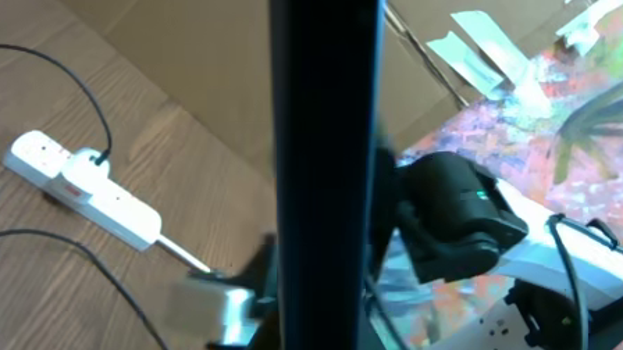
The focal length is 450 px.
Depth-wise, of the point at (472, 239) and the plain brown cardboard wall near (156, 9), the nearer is the point at (472, 239).
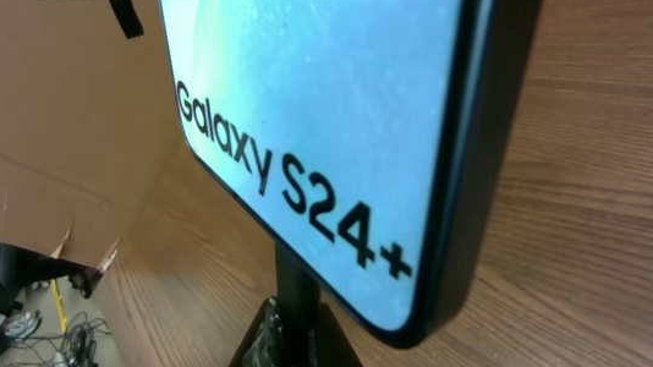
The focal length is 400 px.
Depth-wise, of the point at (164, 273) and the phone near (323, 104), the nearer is the phone near (323, 104).
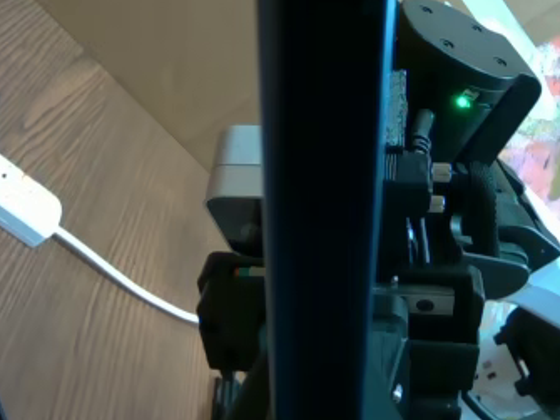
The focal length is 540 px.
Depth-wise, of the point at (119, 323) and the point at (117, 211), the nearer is the point at (119, 323).
